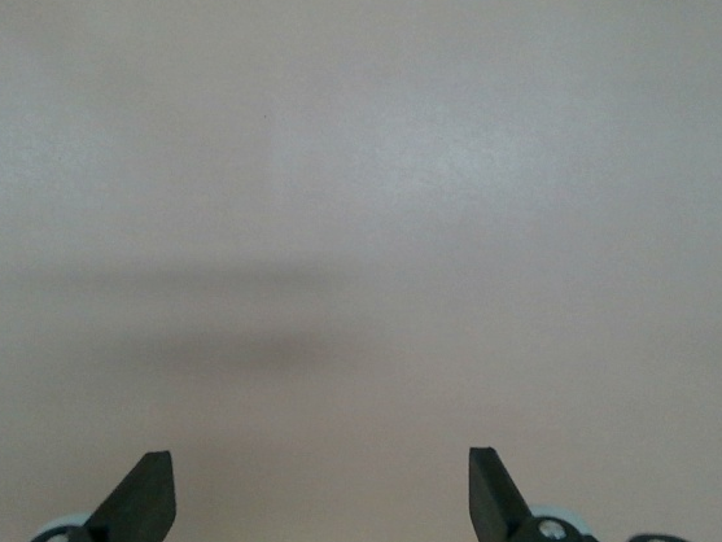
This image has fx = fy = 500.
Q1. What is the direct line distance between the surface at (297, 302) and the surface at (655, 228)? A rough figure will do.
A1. 17 in.

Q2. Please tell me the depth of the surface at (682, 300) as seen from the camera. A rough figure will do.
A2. 24 in.

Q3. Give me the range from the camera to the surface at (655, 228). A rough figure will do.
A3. 24 in.

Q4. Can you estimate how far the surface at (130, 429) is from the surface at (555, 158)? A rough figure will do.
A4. 24 in.

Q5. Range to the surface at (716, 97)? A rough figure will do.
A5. 23 in.

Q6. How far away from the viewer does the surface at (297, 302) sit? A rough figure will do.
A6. 24 in.

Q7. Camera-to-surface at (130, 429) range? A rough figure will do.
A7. 25 in.

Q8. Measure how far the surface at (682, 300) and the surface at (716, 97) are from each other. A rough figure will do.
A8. 9 in.

